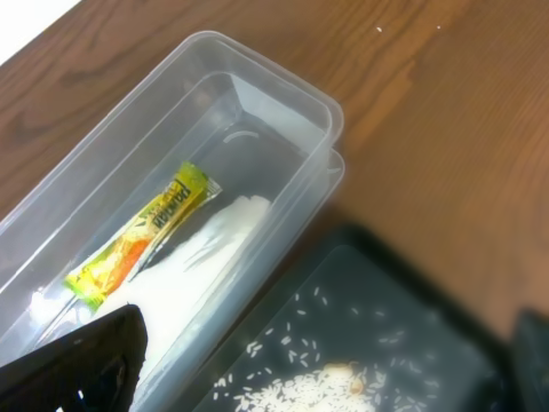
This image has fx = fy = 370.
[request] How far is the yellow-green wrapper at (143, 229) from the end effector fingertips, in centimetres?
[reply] 24.7
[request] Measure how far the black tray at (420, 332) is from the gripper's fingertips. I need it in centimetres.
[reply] 21.5
